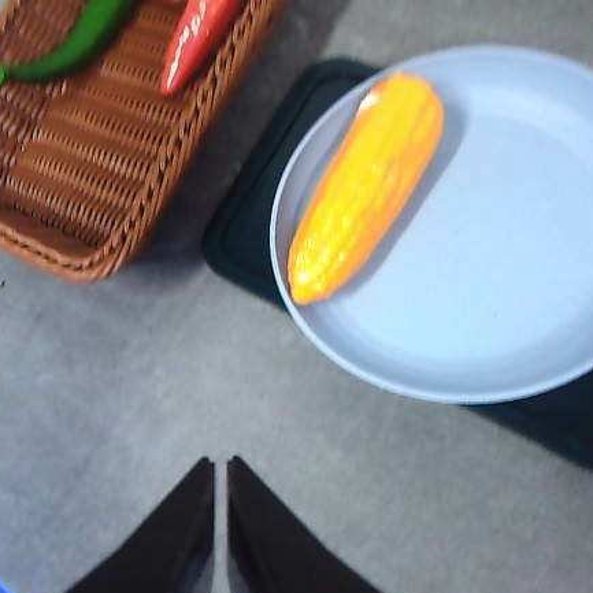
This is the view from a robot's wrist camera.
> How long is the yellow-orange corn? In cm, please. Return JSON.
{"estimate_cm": 13}
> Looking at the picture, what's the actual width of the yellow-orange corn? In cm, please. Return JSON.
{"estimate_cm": 5}
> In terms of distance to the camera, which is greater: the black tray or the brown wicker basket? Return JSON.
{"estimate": "brown wicker basket"}
